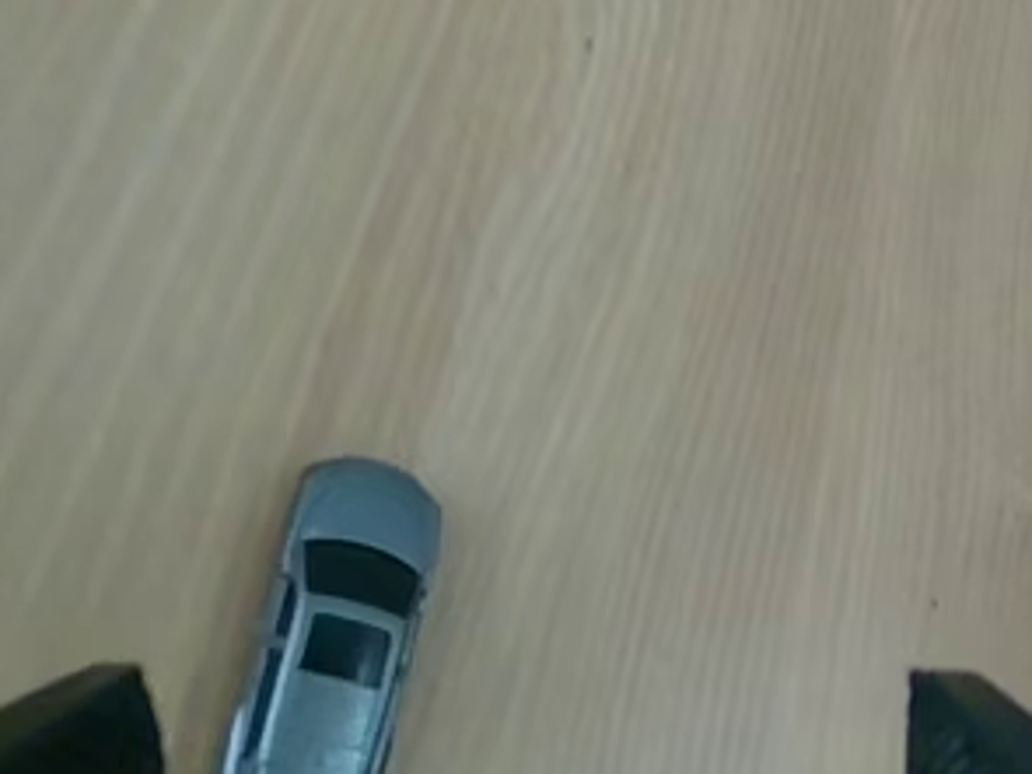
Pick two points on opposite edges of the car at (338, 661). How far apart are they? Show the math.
Actual span ≈ 2.4 cm
Opposite edges: (260, 641), (402, 679)
Apparent span = √((402 − 260)² + (679 − 641)²) = 147 px
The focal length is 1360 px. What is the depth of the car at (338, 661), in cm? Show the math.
Distance from the camera = focal length × actual span / apparent span = 1360 × 2.4 / 147 = 22.2 cm
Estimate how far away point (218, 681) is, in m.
0.234
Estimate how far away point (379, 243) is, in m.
0.273
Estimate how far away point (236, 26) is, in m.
0.275
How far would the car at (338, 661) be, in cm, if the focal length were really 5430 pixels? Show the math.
Distance from the camera = focal length × actual span / apparent span = 5430 × 2.4 / 147 = 88.7 cm
